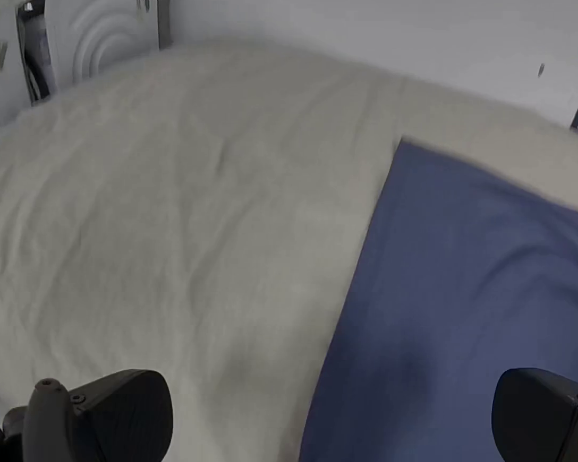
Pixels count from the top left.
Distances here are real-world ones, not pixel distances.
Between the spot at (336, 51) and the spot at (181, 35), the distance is 757 mm.
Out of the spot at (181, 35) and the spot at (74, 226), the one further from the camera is the spot at (181, 35).
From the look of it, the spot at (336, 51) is 1025 mm from the camera.
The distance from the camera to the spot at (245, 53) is 895 mm.
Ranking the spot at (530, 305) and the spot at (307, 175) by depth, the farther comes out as the spot at (307, 175).
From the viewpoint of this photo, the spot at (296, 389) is 208 mm away.
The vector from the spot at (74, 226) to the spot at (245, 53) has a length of 835 mm.
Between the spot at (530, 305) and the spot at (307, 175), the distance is 315 mm.
